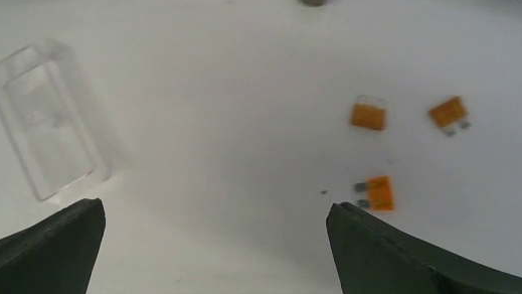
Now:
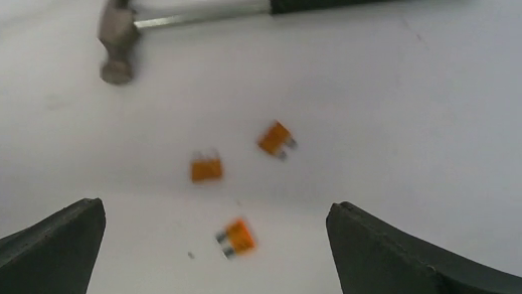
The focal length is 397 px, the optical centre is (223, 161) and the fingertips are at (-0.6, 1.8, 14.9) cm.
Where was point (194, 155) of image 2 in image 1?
[360, 98]
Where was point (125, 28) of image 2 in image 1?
out of view
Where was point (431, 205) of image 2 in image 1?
out of view
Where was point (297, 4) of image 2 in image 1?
out of view
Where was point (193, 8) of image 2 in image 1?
out of view
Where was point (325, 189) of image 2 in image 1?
[488, 177]
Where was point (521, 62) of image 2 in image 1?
out of view
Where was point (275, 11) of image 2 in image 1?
out of view
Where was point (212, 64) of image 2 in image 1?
[408, 18]
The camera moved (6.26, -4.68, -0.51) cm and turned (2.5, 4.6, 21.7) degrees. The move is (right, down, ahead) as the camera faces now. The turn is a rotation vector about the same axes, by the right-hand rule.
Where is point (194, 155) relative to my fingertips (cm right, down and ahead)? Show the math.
In image 1: (360, 98)
Lens distortion: small
Without the rotation = (360, 98) rotated by (-2.5, -4.6, -21.7) degrees = (296, 78)
Parallax in x = 296 - 194 = 102 px
Pixels from centre = 296 - 223 = 73 px
Depth = (focal length * move right - pixels from centre * move ahead) / parallax = (397 * 6.26 - 73 * (-0.51)) / 102 = (2485.22 - (-37.23)) / 102 = 2522.45 / 102 = 24.7 cm
Right of the camera = (x - centre x) * depth / focal length = (194 - 223) * 24.7 / 397 = -1.8 cm
Down from the camera = (y - centre y) * depth / focal length = (155 - 161) * 24.7 / 397 = -0.4 cm
From the fingertips = (right, down, depth) - fingertips = (-1.8, -0.4, 24.7) - (-0.6, 1.8, 14.9) = (-1.2, -2.2, 9.8) cm
Between the fingers? no
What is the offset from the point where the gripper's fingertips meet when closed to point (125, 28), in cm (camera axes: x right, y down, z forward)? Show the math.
In image 1: out of view, so can't triangulate
Depth ~ 24.8 cm
Right of the camera = (x - centre x) * depth / focal length = (125 - 223) * 24.8 / 397 = -6.1 cm
Down from the camera = (y - centre y) * depth / focal length = (28 - 161) * 24.8 / 397 = -8.3 cm
From the fingertips = (right, down, depth) - fingertips = (-6.1, -8.3, 24.8) - (-0.6, 1.8, 14.9) = (-5.5, -10.1, 9.9) cm
Between the fingers? no
